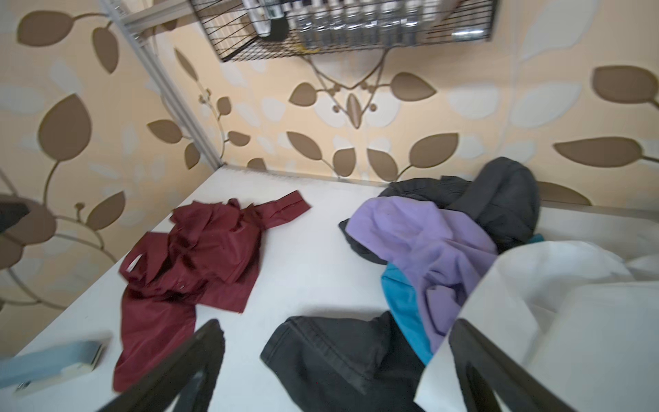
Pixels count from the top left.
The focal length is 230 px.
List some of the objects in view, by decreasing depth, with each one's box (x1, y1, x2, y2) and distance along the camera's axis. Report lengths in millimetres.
1. black wire basket: [189, 0, 498, 62], 503 mm
2. dark red cloth: [113, 191, 310, 392], 483 mm
3. black cloth: [339, 157, 540, 264], 368 mm
4. blue cloth: [381, 263, 433, 365], 367 mm
5. black cloth: [261, 311, 424, 412], 323 mm
6. purple cloth: [346, 196, 497, 353], 281 mm
7. white cloth: [415, 241, 634, 412], 228 mm

